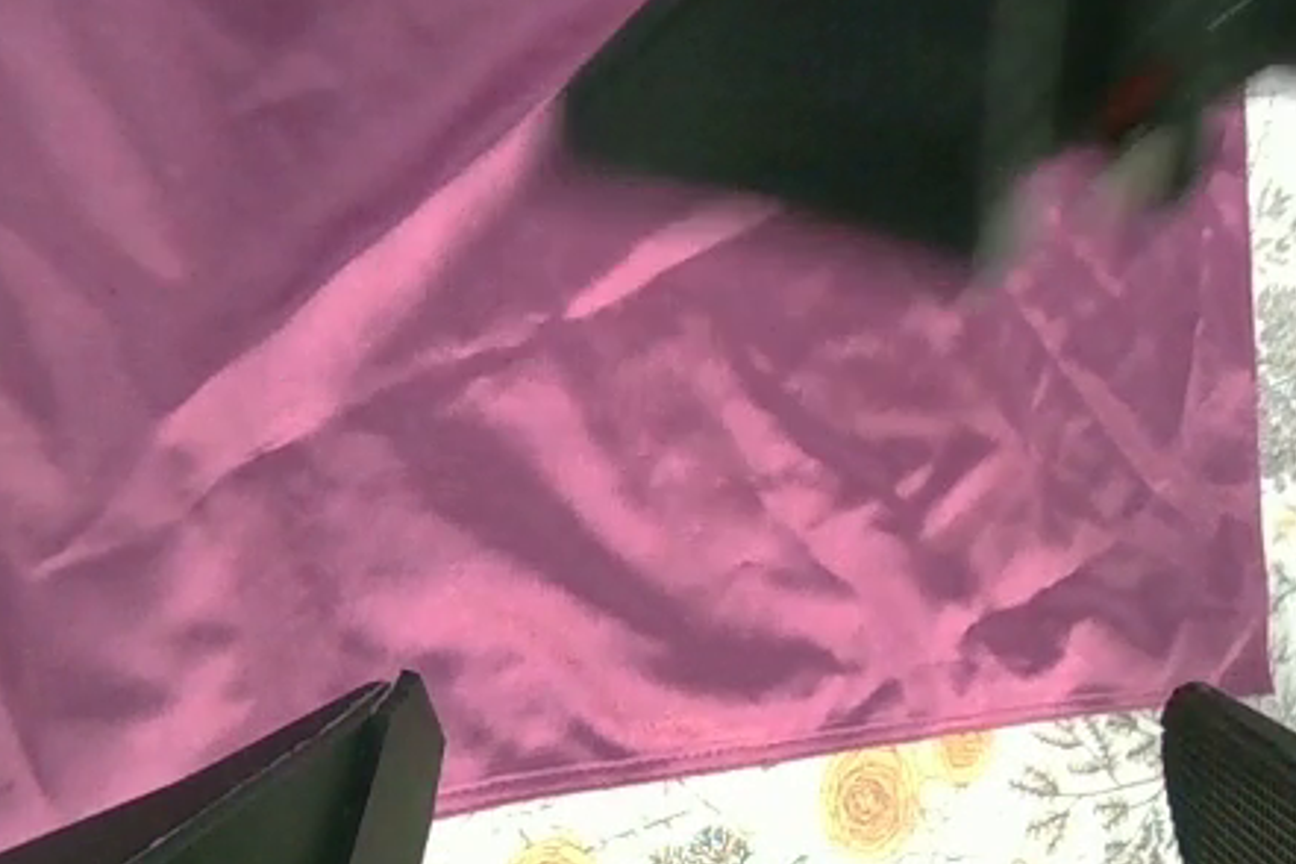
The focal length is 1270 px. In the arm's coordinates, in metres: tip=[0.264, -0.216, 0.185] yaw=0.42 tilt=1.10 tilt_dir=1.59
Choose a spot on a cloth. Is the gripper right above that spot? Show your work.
Cloth: at (236, 398)
Spot straight below the gripper: (329, 674)
Error right in the image ≈ -0.022 m
Error up in the image ≈ 0.060 m
Image right, in the arm's axes = (cos(yaw), sin(yaw)) = (cos(0.42), sin(0.42)) = (0.913, 0.408)
Image up, in the arm's axes = (-sin(yaw), cos(yaw)) = (-0.408, 0.913)
Move = error right · image right + error up · image up = -0.022 · (0.913, 0.408) + 0.060 · (-0.408, 0.913) = (-0.045, 0.046) m
Target = tip + move = (0.264, -0.216) + (-0.045, 0.046) = (0.219, -0.170) m
Length of the move = √((-0.045)² + 0.046²) = 0.064 m
Lined up (within 0.02 m)? 0.064 ≥ 0.02, so no
